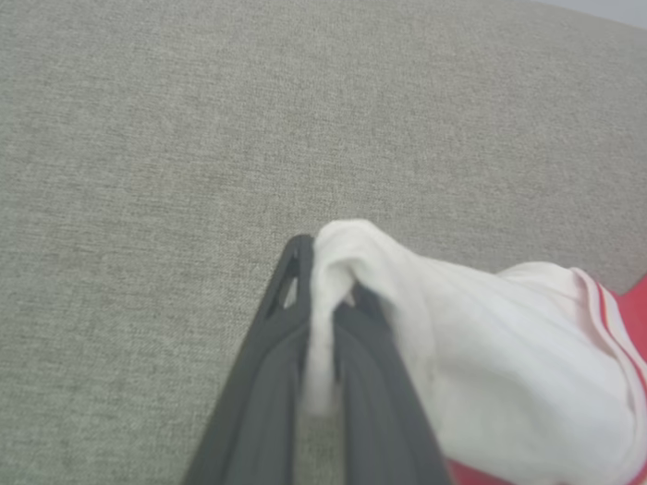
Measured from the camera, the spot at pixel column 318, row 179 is 20.7 cm away.
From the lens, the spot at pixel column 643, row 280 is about 20.2 cm away.
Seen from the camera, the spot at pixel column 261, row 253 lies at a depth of 18.1 cm.
